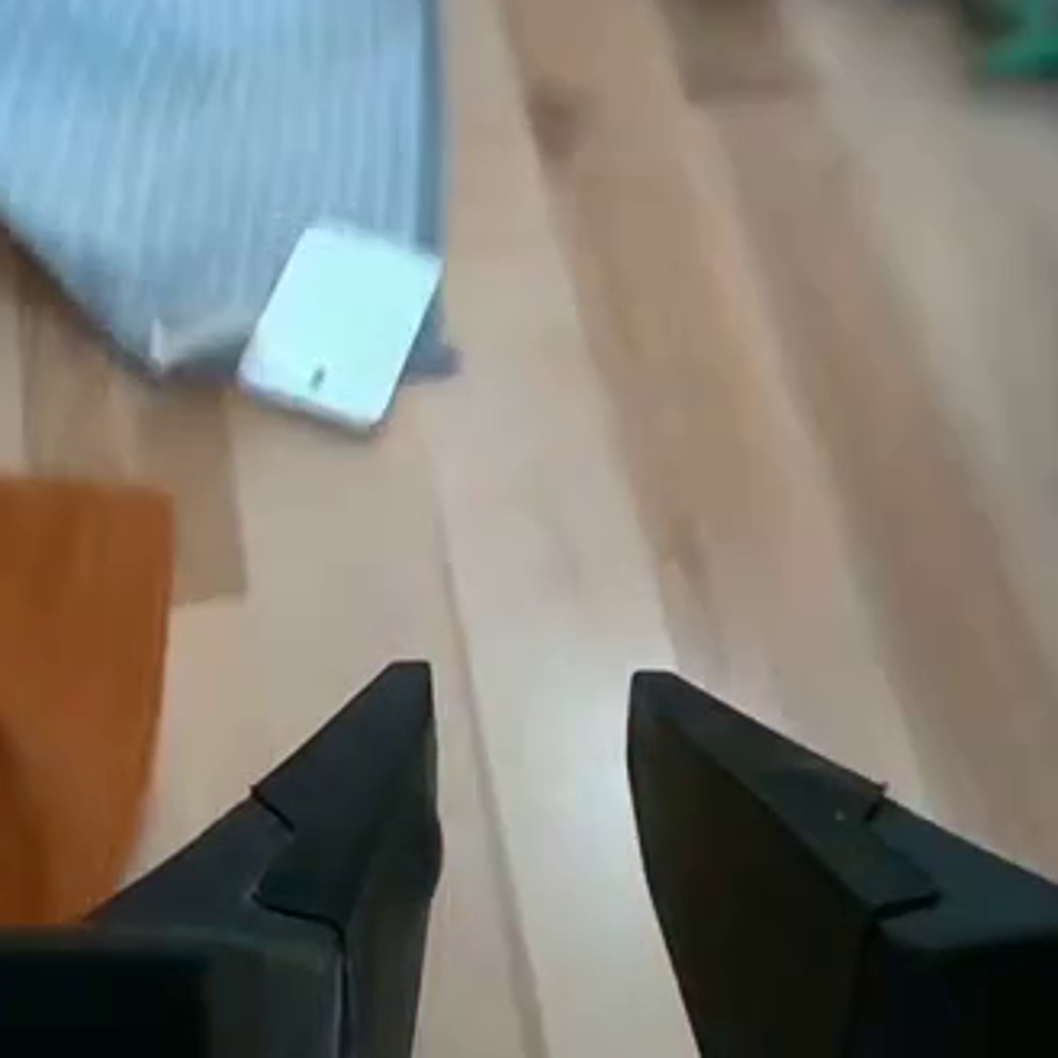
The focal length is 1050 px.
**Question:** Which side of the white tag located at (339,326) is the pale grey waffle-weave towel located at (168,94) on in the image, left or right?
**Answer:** Left

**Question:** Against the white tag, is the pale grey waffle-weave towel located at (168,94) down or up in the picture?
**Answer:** Up

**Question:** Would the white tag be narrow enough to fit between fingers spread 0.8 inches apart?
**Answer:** No

